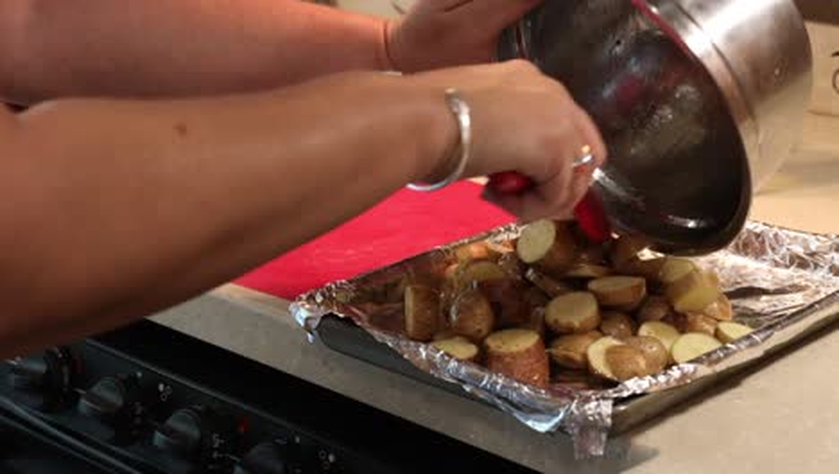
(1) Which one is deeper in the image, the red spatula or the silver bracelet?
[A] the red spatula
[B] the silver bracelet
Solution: A
